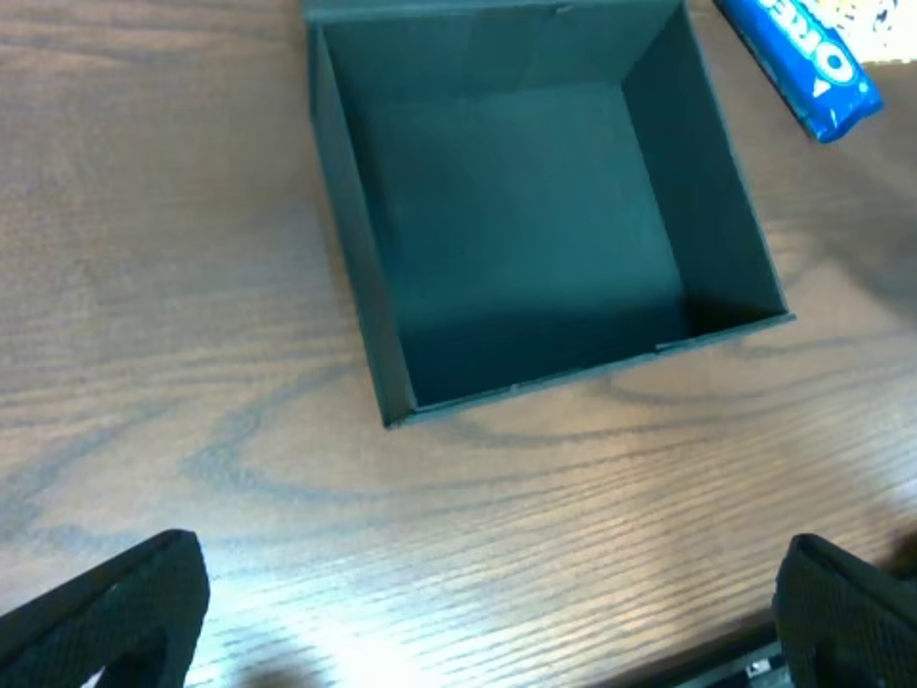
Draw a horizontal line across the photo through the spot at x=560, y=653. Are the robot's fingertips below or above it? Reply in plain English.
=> The robot's fingertips appear above the spot at x=560, y=653 in the photo.
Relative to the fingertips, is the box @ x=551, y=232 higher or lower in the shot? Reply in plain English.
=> The box @ x=551, y=232 is higher in the shot.
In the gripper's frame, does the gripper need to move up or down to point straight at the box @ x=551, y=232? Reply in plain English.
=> To aim directly at the box @ x=551, y=232, the end effector must shift, in its own frame, down.
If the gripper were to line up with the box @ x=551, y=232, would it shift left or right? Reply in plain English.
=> Measured against the claw, the box lies right.
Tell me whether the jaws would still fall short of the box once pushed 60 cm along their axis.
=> no
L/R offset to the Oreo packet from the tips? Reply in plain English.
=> Taken left-right from the claw, the Oreo packet is located 21.2 cm right.
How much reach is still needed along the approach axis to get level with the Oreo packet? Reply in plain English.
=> Moving straight along its axis, the tool tip reaches the level of the Oreo packet after 37.0 cm.
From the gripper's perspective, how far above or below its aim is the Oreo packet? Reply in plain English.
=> In the wrist view, the vertical jog that puts the tool tip in line with the Oreo packet is 5.9 cm up.
